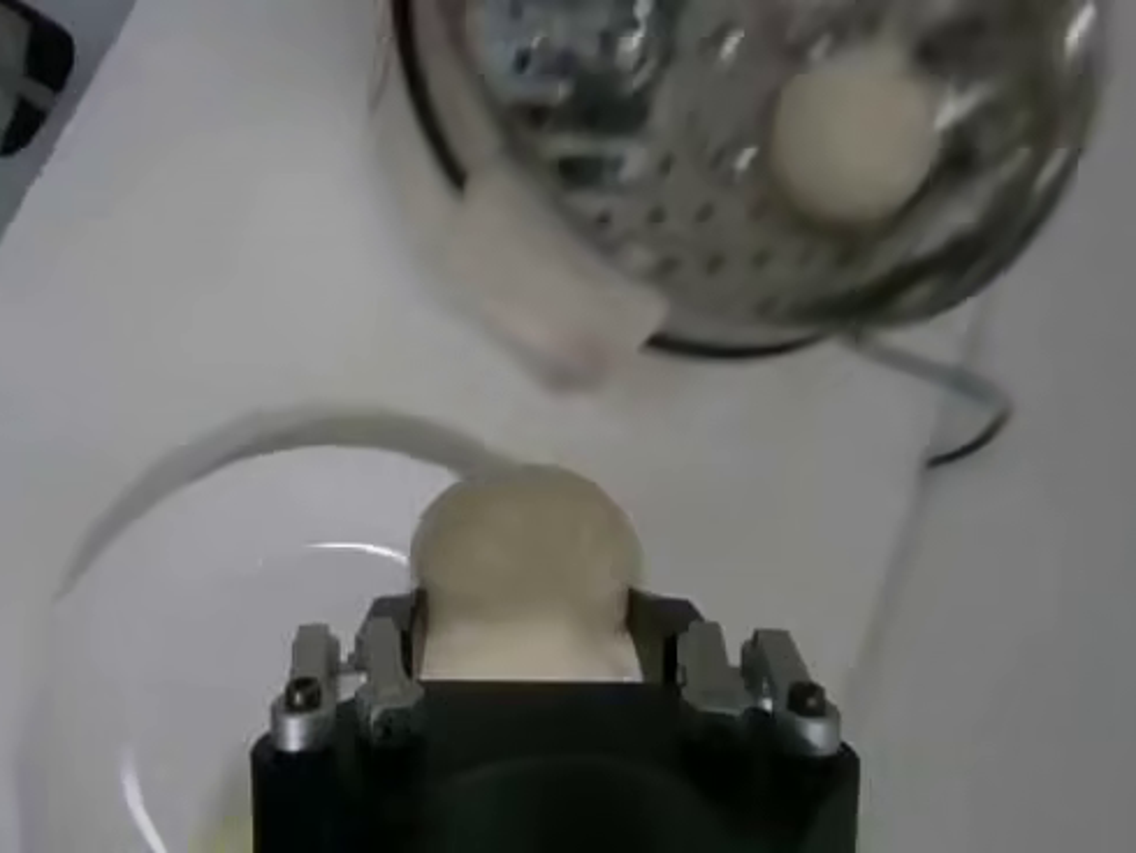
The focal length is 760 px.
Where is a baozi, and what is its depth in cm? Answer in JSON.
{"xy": [856, 130], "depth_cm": 31.7}
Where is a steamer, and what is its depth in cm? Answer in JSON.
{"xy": [671, 163], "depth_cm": 33.9}
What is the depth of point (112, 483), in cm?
40.6
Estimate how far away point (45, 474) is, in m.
0.40
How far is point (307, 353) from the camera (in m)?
0.43
